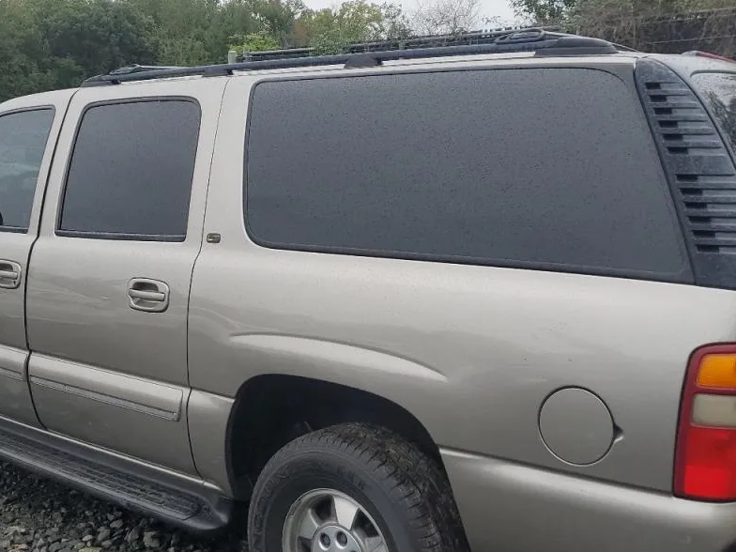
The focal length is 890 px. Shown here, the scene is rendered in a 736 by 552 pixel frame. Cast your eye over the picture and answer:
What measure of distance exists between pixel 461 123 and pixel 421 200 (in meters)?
0.25

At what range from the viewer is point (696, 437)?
2073 millimetres

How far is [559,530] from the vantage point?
2.28 m

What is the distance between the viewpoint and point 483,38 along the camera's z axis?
166 inches

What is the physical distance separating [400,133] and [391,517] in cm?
114

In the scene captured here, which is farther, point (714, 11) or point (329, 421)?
point (714, 11)

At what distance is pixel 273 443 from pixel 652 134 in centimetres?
169

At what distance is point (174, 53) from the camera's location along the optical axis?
63.2m

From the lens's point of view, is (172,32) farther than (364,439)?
Yes

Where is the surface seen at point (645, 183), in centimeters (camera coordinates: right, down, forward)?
(69, -23, 224)

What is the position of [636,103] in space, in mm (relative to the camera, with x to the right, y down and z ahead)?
(684, -436, 2310)

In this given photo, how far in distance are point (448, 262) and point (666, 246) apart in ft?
1.98

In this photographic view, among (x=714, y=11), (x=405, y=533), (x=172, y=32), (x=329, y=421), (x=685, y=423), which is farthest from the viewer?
(x=172, y=32)

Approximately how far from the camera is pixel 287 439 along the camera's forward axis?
3179 mm

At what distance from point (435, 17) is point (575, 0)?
405 inches

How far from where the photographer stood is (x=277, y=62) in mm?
3279

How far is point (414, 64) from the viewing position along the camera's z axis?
283 centimetres

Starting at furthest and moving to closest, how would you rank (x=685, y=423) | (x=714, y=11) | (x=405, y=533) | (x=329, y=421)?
(x=714, y=11) > (x=329, y=421) > (x=405, y=533) > (x=685, y=423)

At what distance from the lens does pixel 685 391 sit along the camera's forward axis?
207cm

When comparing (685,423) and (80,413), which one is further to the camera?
(80,413)

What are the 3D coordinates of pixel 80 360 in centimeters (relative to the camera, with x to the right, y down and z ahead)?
(-112, 33, 346)

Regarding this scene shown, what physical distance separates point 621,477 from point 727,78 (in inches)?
45.9

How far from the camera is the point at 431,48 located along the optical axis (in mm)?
2858
